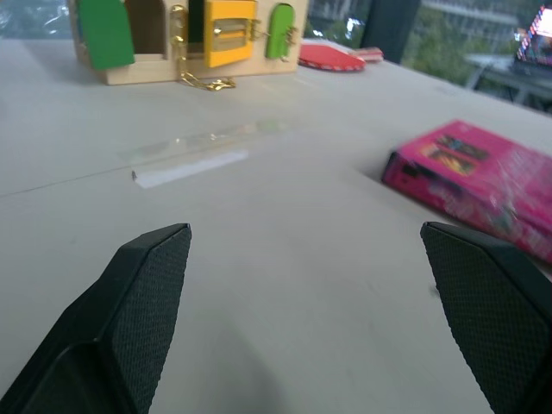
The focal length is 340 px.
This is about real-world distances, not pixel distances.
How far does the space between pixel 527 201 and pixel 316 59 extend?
0.433 meters

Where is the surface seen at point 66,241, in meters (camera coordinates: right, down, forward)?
(-0.107, 0.017, 0.171)

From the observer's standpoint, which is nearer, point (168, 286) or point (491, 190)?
point (168, 286)

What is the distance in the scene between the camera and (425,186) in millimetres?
264

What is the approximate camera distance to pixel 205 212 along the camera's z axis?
21.0 cm

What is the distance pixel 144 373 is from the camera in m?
0.068

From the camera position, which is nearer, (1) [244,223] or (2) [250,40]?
(1) [244,223]

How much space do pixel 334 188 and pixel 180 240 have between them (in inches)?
7.23

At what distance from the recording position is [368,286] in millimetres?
177

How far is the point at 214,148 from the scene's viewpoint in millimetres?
280

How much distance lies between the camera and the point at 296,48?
501 mm

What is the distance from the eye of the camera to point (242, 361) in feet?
0.435

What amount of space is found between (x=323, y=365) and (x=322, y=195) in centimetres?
13.4

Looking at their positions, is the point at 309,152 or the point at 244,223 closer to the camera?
the point at 244,223

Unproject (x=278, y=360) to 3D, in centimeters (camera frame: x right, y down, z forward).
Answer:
(0.1, 6.1, 13.6)

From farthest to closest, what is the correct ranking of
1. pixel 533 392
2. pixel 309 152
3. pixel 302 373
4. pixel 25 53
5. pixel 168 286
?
pixel 25 53 > pixel 309 152 > pixel 302 373 > pixel 168 286 > pixel 533 392

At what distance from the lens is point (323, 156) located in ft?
0.991

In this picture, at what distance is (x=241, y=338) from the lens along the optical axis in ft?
0.460

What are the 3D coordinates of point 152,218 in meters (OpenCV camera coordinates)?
(-0.072, 0.006, 0.197)

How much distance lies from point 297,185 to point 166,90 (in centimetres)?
21.4

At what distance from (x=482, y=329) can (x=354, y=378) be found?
0.245ft

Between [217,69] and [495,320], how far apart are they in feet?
1.415

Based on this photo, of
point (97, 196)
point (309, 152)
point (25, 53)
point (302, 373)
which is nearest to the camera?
point (302, 373)
